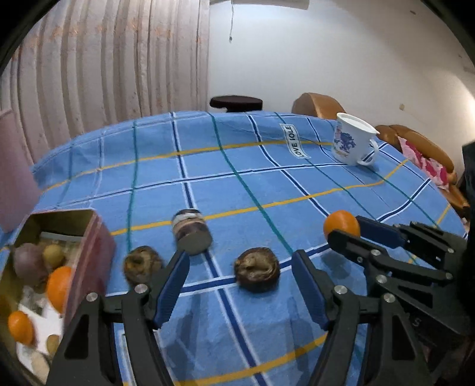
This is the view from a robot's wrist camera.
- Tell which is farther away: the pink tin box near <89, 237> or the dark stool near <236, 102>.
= dark stool
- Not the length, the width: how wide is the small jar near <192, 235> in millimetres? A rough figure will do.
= 32
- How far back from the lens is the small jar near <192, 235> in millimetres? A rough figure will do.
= 150
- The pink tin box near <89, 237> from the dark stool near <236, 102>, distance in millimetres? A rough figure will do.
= 1994
